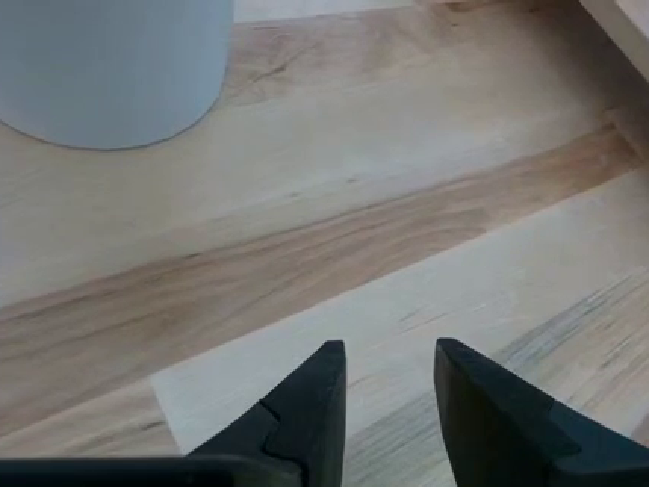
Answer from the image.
The Euclidean distance from the gripper fingertips to the white pot at (96, 73) is 111 millimetres.
